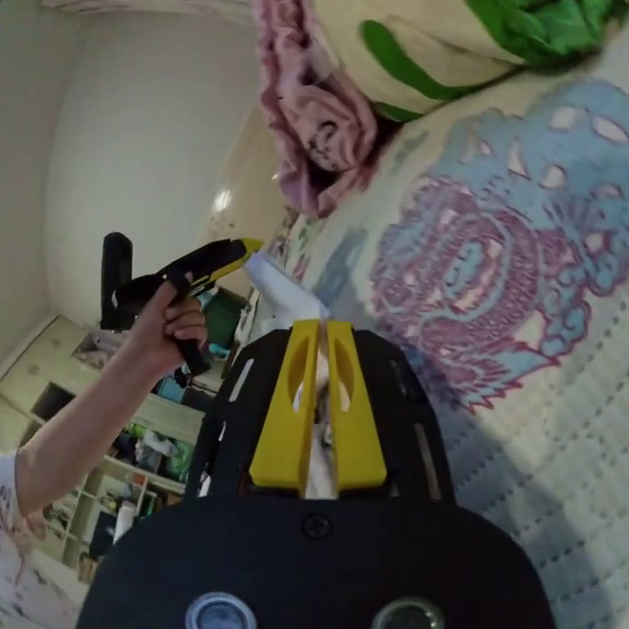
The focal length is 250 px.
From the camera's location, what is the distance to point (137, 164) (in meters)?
2.615

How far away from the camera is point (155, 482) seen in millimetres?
2939

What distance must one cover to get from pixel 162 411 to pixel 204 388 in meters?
0.940

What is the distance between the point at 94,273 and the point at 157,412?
256.7 centimetres

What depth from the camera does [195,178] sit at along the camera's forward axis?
286.0 cm

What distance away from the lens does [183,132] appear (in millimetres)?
2502

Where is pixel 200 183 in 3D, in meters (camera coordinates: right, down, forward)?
(-1.466, -1.703, 2.913)

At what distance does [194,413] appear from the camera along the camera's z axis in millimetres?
4058

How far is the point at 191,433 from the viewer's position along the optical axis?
3.643m

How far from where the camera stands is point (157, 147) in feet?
8.362

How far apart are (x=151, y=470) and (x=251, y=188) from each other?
440.2 cm

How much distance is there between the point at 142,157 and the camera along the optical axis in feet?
8.461

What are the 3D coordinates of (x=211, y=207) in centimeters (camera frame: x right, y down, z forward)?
(-135.9, -143.0, 310.5)

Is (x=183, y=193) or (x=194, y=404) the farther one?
(x=194, y=404)

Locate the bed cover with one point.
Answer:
[595, 395]

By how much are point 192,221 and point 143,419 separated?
322.2 centimetres
